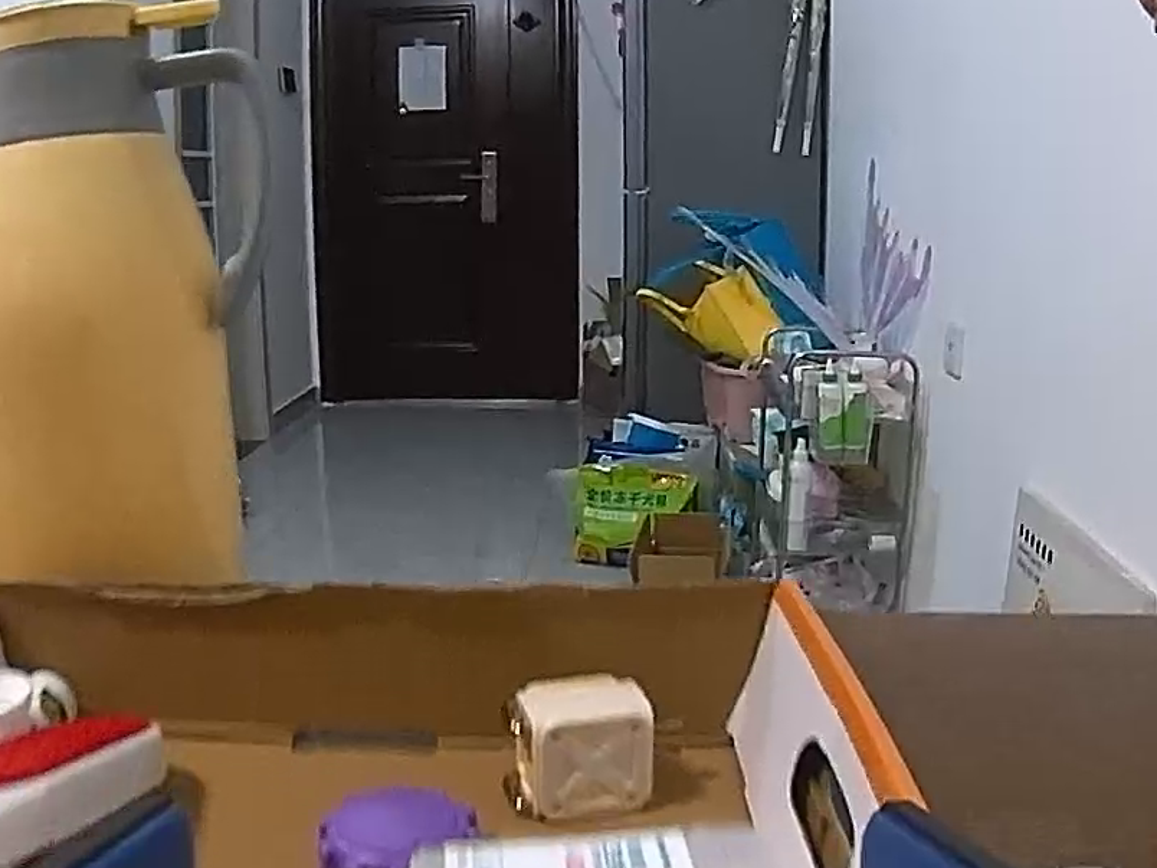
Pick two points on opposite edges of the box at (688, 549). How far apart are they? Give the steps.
Actual span ≈ 19.0 cm
Endpoints: (633, 549), (726, 549)
Apparent span = 726 - 633 = 93 px
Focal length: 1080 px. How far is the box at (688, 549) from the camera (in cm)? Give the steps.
Depth = focal length · actual span / apparent span = 1080 · 19.0 / 93 = 220.6 cm
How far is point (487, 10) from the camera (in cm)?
424.8
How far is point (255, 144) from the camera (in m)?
0.434
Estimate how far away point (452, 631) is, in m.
0.410
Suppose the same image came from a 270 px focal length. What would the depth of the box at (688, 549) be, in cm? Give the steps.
Depth = focal length · actual span / apparent span = 270 · 19.0 / 93 = 55.2 cm
